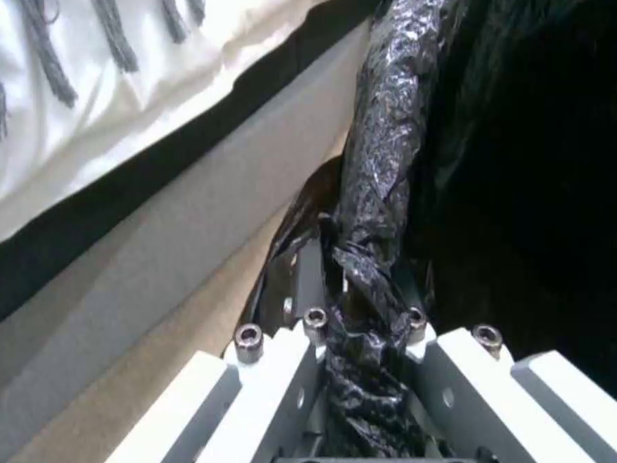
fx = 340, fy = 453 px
Please compare the spot at pixel (239,176) and the spot at pixel (62,73) and say which is nearer to the camera. Return JSON. Answer: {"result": "spot at pixel (62,73)"}
Need depth of the spot at pixel (70,425) from the camera. (in centimetres) Return JSON. Answer: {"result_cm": 45.6}
Quick one: the spot at pixel (300,86) or the spot at pixel (218,200), which is farther out from the camera? Return JSON. Answer: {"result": "spot at pixel (300,86)"}
What's the camera's distance to the spot at pixel (412,150) (centimetres)? Return JSON. Answer: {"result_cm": 12.5}
Quick one: depth of the spot at pixel (269,112) (centimetres)? Return JSON. Answer: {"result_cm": 64.1}
How far apart, point to point, are the spot at pixel (412,150) and the spot at pixel (269,112) (centimetres)? Return JSON. Answer: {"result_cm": 54.8}
How much is the distance from the spot at pixel (300,86) to the spot at pixel (62,73) (centimetres)? Return JSON. Answer: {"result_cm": 51.1}
